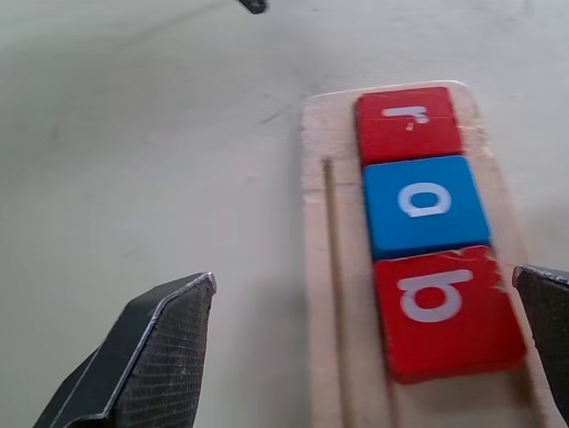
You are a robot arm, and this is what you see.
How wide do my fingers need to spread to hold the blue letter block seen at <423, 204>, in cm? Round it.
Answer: Approx. 3 centimeters.
